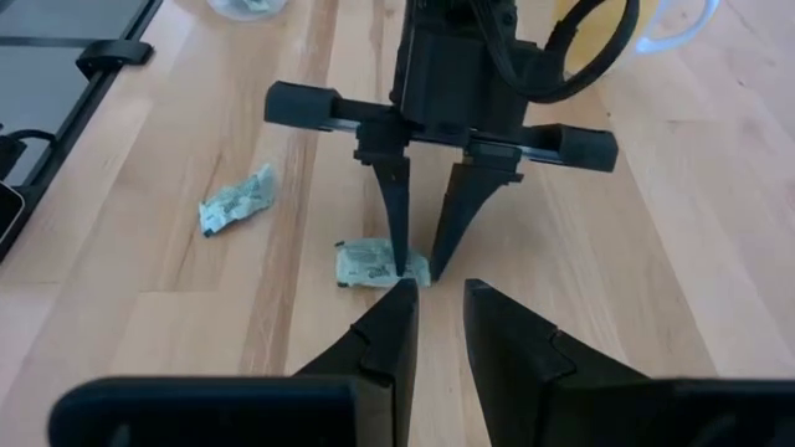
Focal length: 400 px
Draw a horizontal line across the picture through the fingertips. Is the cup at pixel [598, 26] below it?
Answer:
no
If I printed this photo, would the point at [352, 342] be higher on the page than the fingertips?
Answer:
no
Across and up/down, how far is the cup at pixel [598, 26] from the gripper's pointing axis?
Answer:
0.144 m to the right, 0.093 m up
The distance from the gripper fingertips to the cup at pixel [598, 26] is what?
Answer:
0.303 m
